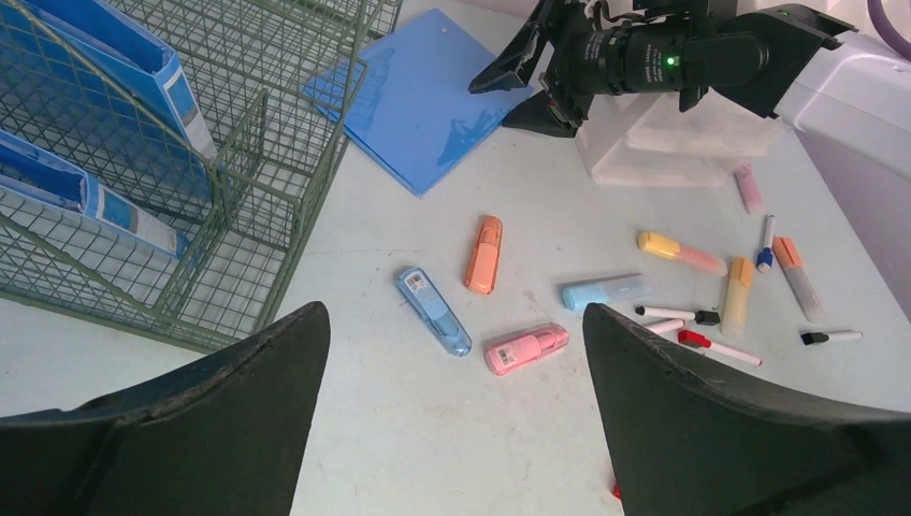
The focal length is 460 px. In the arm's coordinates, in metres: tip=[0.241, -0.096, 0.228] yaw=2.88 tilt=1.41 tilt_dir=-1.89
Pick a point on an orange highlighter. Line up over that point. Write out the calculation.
Orange highlighter: pixel (485, 257)
Where the gripper would land: (353, 429)
Offset right in the picture ≈ 0.101 m
Offset up in the picture ≈ 0.155 m
Picture right, in the arm's axes = (cos(yaw), sin(yaw)) = (cos(2.88), sin(2.88)) = (-0.966, 0.259)
Picture up, in the arm's axes = (-sin(yaw), cos(yaw)) = (-0.259, -0.966)
Move = offset right · picture right + offset up · picture up = 0.101 · (-0.966, 0.259) + 0.155 · (-0.259, -0.966) = (-0.138, -0.124) m
New position = tip + move = (0.241, -0.096) + (-0.138, -0.124) = (0.103, -0.220) m
Length of the move = √((-0.138)² + (-0.124)²) = 0.186 m
Lined up to begin with (within 0.02 m)? 0.186 ≥ 0.02, so no
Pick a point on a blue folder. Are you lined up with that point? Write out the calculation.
Blue folder: pixel (419, 123)
Where the gripper would land: (353, 429)
Offset right in the picture ≈ 0.033 m
Offset up in the picture ≈ 0.308 m
Picture right, in the arm's axes = (cos(yaw), sin(yaw)) = (cos(2.88), sin(2.88)) = (-0.966, 0.259)
Picture up, in the arm's axes = (-sin(yaw), cos(yaw)) = (-0.259, -0.966)
Move = offset right · picture right + offset up · picture up = 0.033 · (-0.966, 0.259) + 0.308 · (-0.259, -0.966) = (-0.112, -0.289) m
New position = tip + move = (0.241, -0.096) + (-0.112, -0.289) = (0.129, -0.385) m
Length of the move = √((-0.112)² + (-0.289)²) = 0.310 m
Lined up (within 0.02 m)? 0.310 ≥ 0.02, so no
